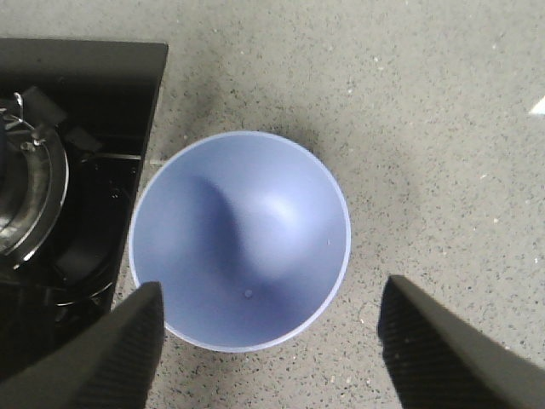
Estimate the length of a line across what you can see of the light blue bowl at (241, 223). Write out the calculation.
True size ≈ 14.8 cm
Edge pixels: (182, 151), (302, 330)
Apparent size = √((302 - 182)² + (330 - 151)²) = 216 px
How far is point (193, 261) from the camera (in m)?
0.322
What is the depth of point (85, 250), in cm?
35.8
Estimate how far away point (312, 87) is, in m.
0.390
